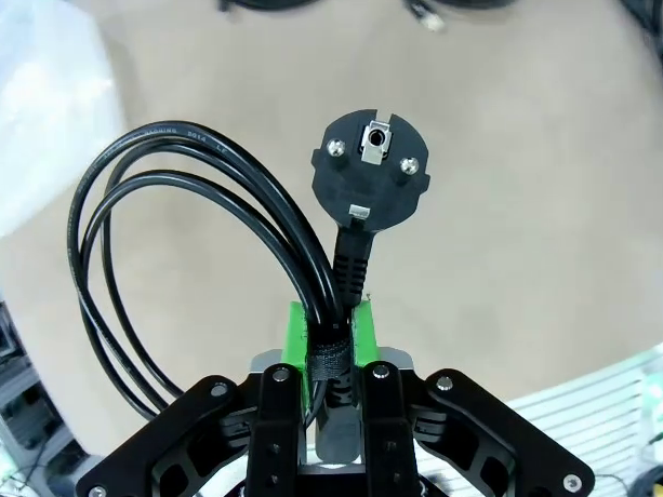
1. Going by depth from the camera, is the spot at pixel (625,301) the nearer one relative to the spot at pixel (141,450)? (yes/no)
No.
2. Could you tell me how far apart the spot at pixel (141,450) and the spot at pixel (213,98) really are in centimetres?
My estimate is 32.1 centimeters.
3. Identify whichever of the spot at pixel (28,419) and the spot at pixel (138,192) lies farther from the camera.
The spot at pixel (28,419) is deeper.
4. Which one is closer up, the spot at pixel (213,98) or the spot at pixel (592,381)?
That's the spot at pixel (213,98).
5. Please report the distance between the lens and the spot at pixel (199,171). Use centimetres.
Around 35.1 centimeters.
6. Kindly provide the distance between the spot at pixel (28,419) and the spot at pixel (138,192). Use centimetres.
154.7 centimeters or so.
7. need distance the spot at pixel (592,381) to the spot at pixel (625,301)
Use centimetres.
I get 24.4 centimeters.
